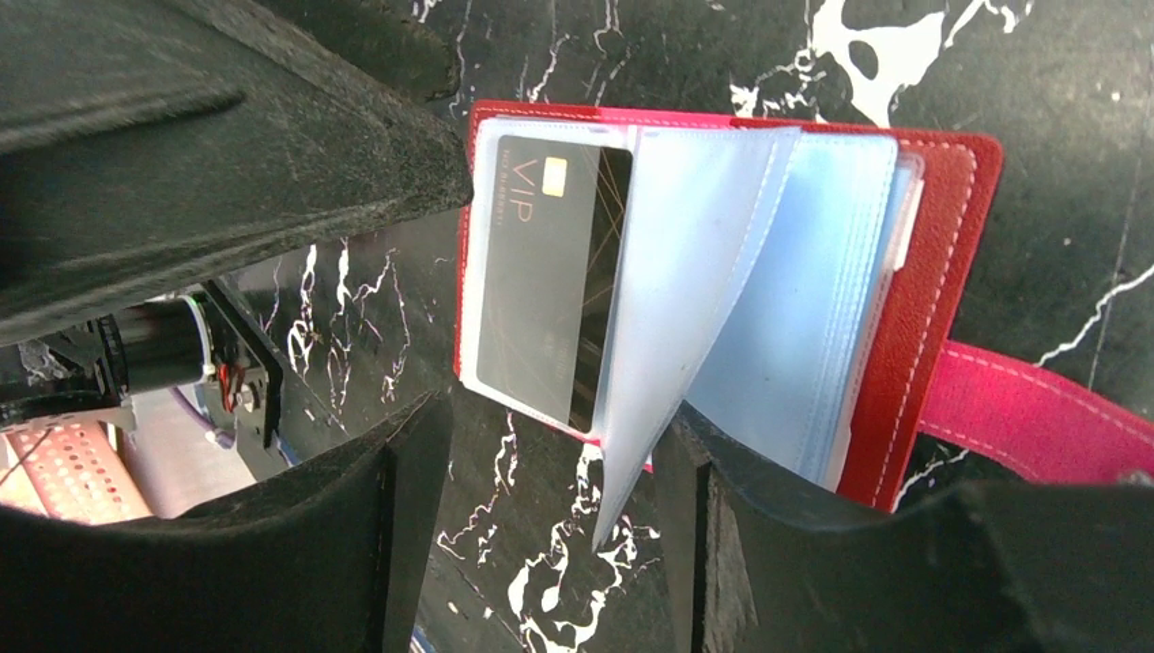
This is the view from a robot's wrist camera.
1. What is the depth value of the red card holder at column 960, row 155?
~114 millimetres
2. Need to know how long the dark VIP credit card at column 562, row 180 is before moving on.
~85 millimetres
